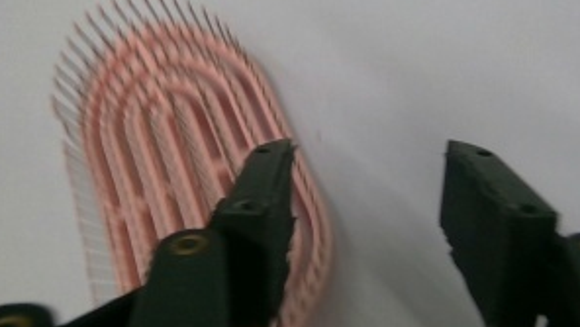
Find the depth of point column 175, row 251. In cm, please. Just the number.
6.9
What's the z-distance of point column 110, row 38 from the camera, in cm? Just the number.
18.2
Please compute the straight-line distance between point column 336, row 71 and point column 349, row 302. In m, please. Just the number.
0.084
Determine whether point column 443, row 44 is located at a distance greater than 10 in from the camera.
no
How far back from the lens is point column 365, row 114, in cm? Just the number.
15.6
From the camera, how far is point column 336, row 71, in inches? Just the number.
6.4
